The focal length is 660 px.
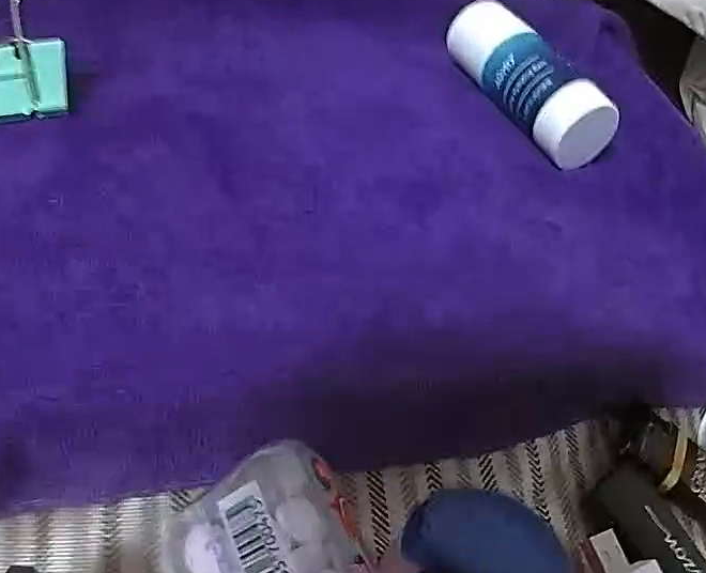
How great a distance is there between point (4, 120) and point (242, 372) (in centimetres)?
14.1

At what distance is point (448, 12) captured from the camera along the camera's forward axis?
0.949 ft

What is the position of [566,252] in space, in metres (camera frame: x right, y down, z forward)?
(0.076, -0.014, 0.227)

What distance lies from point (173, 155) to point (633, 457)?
0.552ft

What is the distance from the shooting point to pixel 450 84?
27.6cm

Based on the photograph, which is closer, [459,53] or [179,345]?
[179,345]

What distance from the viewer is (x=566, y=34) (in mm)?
305

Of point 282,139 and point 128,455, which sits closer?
point 128,455

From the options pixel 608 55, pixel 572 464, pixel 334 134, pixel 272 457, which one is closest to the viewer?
pixel 272 457

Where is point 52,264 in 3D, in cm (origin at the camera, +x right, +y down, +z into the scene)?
(-8.1, -0.8, 16.7)

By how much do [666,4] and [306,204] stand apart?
0.21 meters

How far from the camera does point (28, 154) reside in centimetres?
19.0

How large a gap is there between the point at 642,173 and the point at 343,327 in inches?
7.14

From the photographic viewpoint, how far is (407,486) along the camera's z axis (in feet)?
0.52

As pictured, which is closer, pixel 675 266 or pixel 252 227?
pixel 252 227

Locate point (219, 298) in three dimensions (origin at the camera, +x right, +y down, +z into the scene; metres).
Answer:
(-0.036, 0.003, 0.174)

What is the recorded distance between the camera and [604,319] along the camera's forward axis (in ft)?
0.70

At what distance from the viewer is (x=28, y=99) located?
0.647ft

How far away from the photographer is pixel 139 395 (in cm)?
11.5

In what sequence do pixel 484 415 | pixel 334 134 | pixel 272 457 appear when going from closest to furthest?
pixel 272 457
pixel 484 415
pixel 334 134

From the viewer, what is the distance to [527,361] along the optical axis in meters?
0.14

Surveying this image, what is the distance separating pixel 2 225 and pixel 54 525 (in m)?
0.09

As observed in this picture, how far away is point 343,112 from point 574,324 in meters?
0.11
